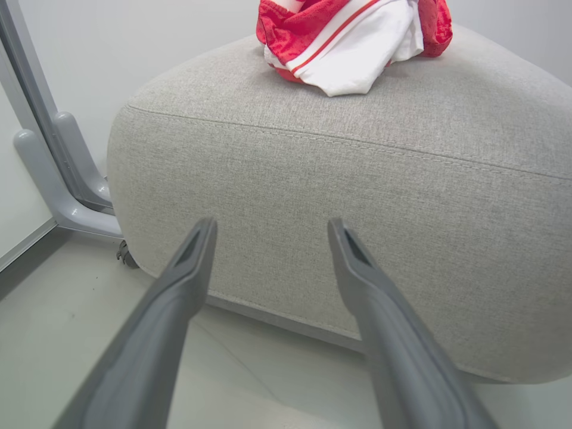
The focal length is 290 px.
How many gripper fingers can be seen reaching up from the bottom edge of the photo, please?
Two gripper fingers can be seen.
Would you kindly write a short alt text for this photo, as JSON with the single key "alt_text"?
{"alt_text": "A robot gripper in front of a rounded grey upholstered piece with red and white fabric on top."}
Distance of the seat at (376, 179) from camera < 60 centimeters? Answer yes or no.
Yes
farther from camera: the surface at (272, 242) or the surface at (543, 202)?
The surface at (272, 242)
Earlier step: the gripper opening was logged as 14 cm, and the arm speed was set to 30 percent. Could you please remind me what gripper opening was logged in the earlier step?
The gripper opening was logged as 14 cm.
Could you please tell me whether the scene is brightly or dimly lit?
The scene is brightly lit, with soft and fairly even light.
